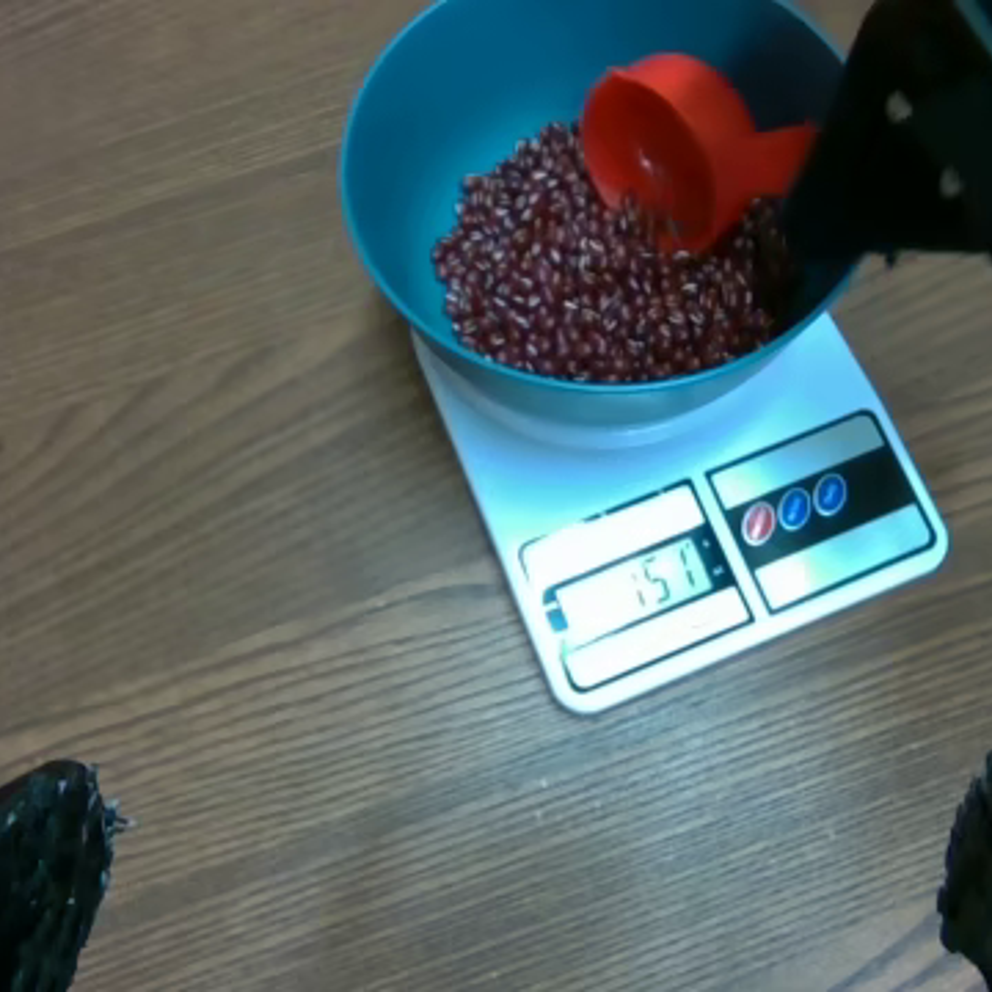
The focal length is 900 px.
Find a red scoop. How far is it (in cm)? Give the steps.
Pixel: (665, 150)
Opposite edges: (586, 102), (757, 198)
Size in pixels = √((757 - 586)² + (198 - 102)²) = 196 px
Actual size ≈ 6.5 cm
Distance = focal length × actual size / size in pixels = 900 × 6.5 / 196 = 29.8 cm
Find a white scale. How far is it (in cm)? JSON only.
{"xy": [720, 563], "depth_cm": 31.7}
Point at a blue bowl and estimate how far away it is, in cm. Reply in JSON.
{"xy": [389, 166], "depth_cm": 30.1}
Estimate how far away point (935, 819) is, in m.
0.301
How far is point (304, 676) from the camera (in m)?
0.325
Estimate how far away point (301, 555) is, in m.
0.341
